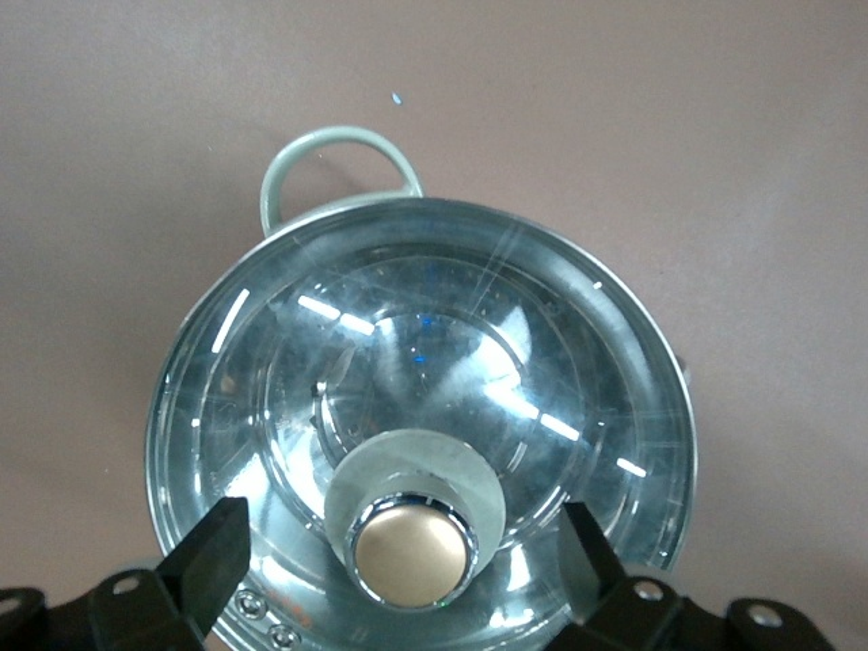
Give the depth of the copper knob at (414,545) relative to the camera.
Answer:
Around 18.0 centimeters.
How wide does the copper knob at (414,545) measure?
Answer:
Somewhere near 3.9 centimeters.
